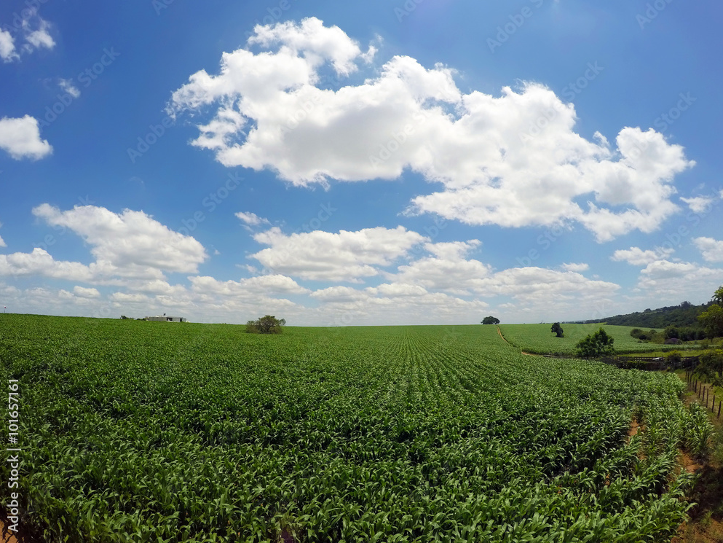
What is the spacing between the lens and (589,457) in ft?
38.4

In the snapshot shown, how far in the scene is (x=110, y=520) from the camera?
625 centimetres

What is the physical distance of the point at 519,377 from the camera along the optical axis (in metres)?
25.9

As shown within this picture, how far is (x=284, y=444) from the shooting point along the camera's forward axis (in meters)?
11.5

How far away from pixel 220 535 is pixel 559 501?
23.6ft

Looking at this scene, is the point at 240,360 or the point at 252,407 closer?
the point at 252,407

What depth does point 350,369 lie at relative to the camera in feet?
90.9

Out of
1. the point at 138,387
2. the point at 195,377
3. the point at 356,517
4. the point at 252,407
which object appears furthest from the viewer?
the point at 195,377

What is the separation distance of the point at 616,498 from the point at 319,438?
27.3 feet

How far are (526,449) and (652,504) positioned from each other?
4097mm

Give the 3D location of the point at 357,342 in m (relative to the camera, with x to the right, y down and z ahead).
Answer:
(-0.80, 13.29, 63.57)

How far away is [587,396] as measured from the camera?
20278 mm

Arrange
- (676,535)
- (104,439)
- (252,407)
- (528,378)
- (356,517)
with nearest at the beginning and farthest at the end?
(356,517)
(676,535)
(104,439)
(252,407)
(528,378)

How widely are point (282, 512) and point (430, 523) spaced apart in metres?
3.17

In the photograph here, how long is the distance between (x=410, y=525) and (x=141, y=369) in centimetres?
2098

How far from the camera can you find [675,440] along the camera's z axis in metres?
11.7

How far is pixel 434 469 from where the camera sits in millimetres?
9478

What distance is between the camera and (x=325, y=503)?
700 centimetres

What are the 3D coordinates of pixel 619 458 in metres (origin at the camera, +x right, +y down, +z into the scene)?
(7.51, 5.46, 10.12)

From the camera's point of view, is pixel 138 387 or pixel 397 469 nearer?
pixel 397 469

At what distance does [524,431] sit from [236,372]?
17936 millimetres

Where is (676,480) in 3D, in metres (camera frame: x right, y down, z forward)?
(8.29, 5.55, 9.18)
